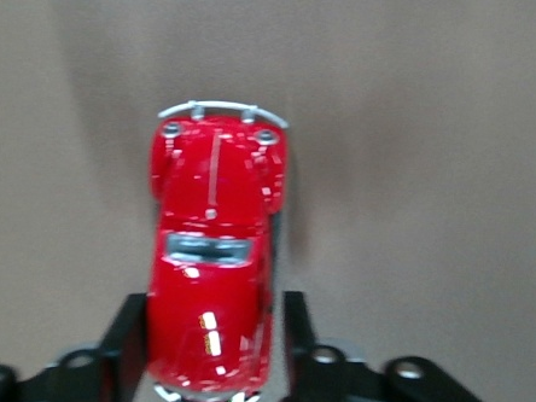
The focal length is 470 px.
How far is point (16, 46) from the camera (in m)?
0.17
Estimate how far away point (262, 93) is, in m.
0.17
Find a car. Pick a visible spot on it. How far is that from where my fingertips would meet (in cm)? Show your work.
Where the fingertips would meet: at (218, 317), depth ≈ 16.4 cm
Car: at (217, 156), depth ≈ 14.4 cm
Ahead = object depth − fingertip depth = 14.4 − 16.4 = -2.0 cm
Right of the fingertips ≈ 0.1 cm
Down from the fingertips ≈ -5.7 cm
Total distance = √(ahead² + right² + down²) = √((-2.0)² + 0.1² + (-5.7)²) = 6.0 cm
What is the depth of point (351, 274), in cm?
17.6
